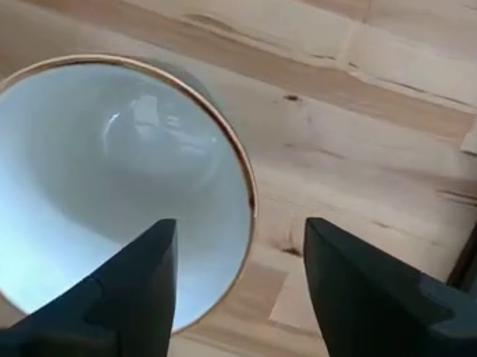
How far are the fingers' ends from the mug at [100, 151]? Tell me briefly. Answer: 0.145 metres, roughly.
